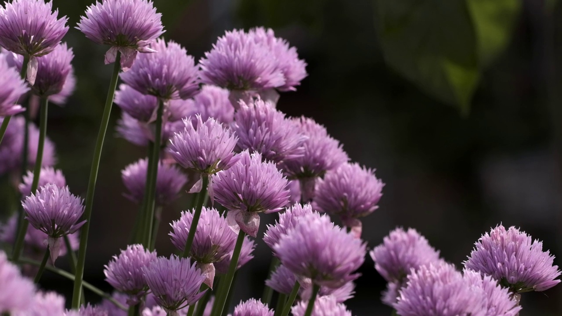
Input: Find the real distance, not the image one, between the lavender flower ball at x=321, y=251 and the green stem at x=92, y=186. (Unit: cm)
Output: 13.4 cm
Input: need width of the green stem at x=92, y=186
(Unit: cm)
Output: 0.3 cm
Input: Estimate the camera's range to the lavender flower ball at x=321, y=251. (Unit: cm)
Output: 32.7 cm
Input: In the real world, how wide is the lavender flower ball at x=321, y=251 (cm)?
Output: 3.0 cm
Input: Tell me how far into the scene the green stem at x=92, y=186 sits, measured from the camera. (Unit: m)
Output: 0.418 m
